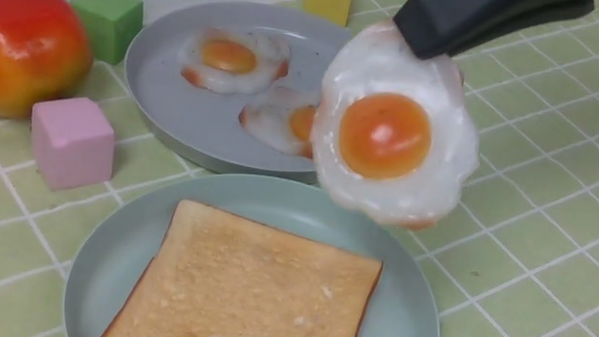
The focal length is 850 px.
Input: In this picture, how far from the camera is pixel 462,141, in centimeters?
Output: 34.4 cm from the camera.
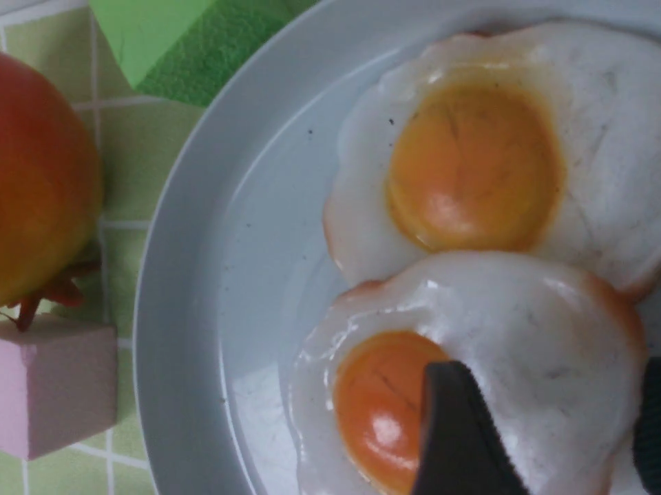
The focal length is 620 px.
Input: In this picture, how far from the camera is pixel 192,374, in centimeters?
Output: 18.3 cm from the camera.
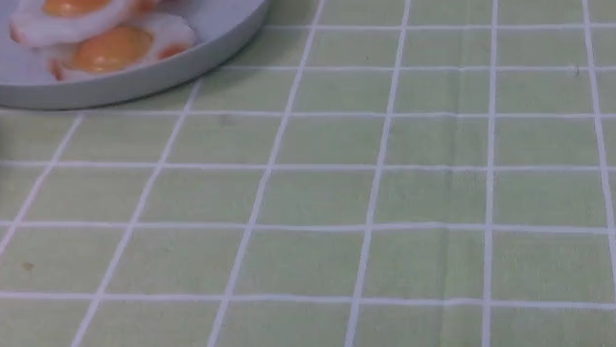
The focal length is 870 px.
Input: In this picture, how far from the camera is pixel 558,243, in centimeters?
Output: 32.3 cm from the camera.
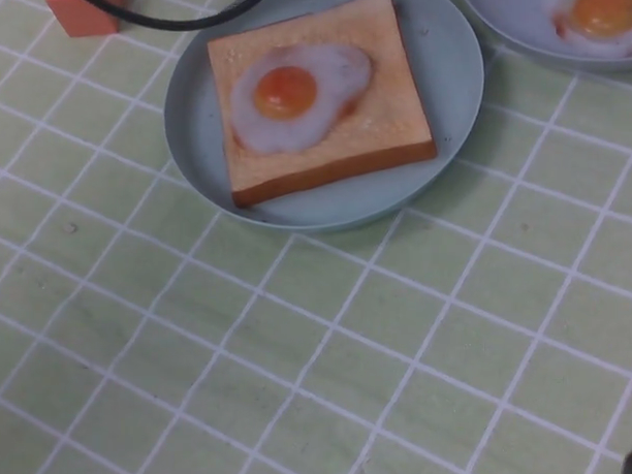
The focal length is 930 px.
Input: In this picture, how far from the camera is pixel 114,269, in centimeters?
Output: 52.9 cm from the camera.
